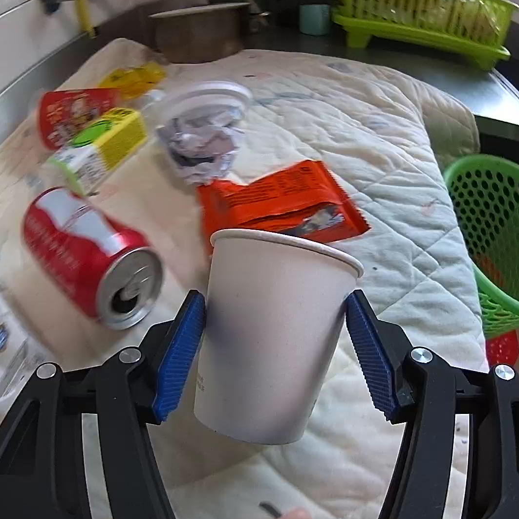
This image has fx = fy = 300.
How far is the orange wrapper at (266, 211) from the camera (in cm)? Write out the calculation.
Actual size ≈ 10.6 cm
Opposite edges: (202, 225), (347, 195)
Size in the image = √((347 − 202)² + (225 − 195)²) = 148 px
Distance from the camera = focal length × actual size / size in the image = 300 × 10.6 / 148 = 21.5 cm
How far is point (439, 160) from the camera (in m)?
0.42
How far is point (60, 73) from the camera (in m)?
0.34
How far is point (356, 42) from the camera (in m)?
0.51
